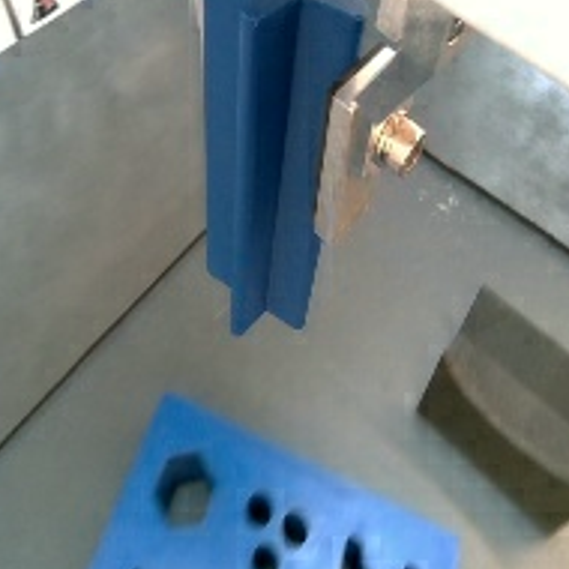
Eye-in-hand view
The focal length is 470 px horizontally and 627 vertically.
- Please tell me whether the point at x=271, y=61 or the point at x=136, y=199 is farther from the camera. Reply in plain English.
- It's the point at x=136, y=199.
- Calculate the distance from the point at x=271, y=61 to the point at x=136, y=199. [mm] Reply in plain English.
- About 360 millimeters apart.
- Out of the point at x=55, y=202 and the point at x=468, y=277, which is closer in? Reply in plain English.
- The point at x=55, y=202, it seems.
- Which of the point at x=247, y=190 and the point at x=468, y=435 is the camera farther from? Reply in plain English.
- the point at x=468, y=435
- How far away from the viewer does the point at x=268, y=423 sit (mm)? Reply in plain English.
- 416 millimeters from the camera.
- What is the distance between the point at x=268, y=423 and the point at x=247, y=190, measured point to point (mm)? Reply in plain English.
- My estimate is 292 millimeters.
